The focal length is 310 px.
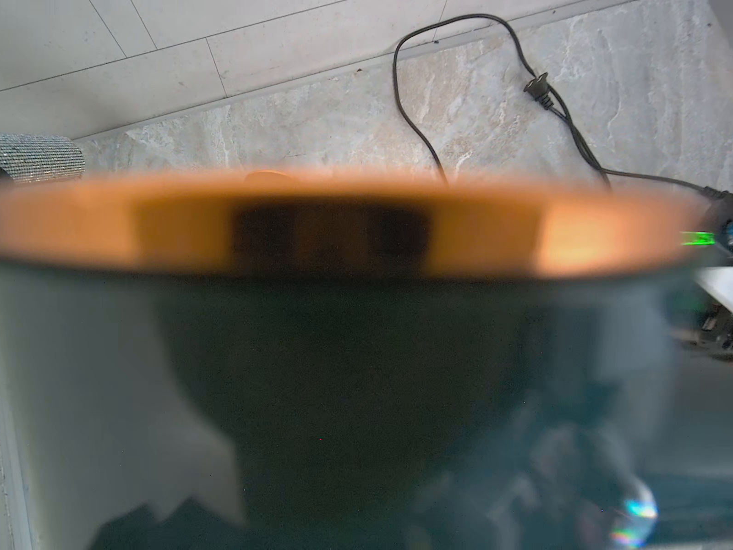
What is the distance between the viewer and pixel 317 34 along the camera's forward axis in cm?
42.7

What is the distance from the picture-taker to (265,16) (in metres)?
0.372

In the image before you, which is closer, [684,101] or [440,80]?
[440,80]

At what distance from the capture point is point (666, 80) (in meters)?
0.546

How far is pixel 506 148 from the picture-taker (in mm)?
475

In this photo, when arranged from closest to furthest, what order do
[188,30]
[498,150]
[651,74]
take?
[188,30], [498,150], [651,74]

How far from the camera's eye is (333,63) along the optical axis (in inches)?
17.66

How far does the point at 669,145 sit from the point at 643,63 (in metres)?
0.127

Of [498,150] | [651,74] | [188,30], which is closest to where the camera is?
[188,30]

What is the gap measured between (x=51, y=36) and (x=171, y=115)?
125 millimetres

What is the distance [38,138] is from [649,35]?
80.9 cm

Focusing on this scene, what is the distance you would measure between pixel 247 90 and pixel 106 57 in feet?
0.527

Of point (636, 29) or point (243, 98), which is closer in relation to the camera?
point (243, 98)

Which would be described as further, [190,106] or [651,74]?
[651,74]

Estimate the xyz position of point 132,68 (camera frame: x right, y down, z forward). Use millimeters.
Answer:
(-286, -235, 349)

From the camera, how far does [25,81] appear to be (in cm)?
30.8

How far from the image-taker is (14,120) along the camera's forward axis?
1.101 ft

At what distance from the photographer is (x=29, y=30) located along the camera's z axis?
0.273 metres

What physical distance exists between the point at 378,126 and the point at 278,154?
144 mm

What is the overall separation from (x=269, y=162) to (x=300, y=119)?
7.3cm

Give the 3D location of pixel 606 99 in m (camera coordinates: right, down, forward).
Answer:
(0.348, -0.241, 0.520)

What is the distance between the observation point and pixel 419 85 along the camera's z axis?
0.467m

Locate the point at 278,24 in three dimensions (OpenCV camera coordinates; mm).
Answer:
(-114, -295, 389)
